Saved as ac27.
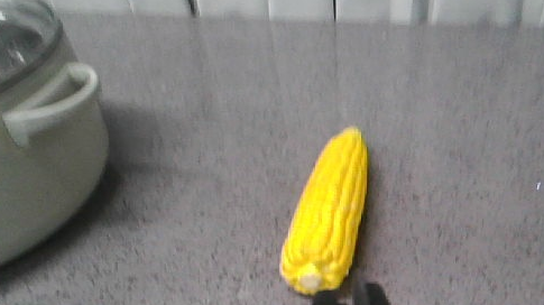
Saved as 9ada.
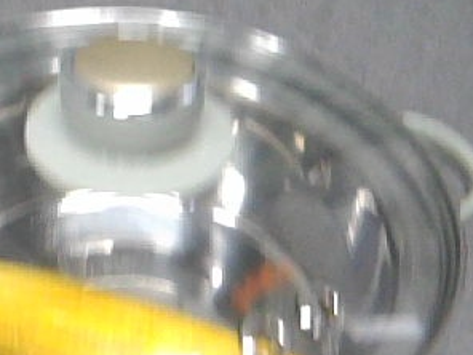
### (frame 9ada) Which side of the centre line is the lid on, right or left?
left

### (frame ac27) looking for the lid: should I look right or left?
left

